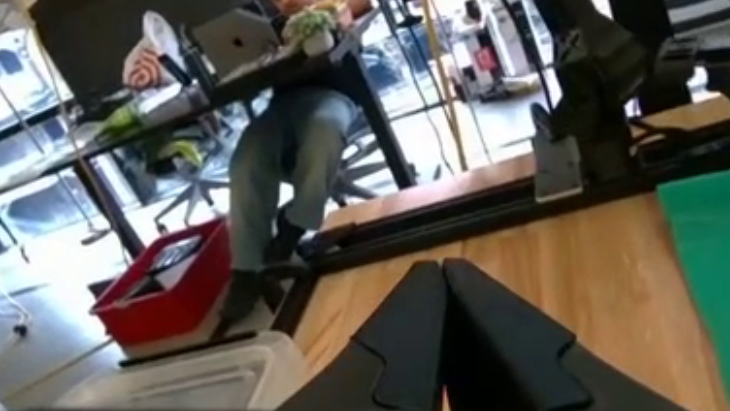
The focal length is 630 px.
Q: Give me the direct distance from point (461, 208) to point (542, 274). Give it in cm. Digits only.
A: 18.7
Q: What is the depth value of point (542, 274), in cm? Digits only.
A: 61.6
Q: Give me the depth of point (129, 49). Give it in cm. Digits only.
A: 367.0
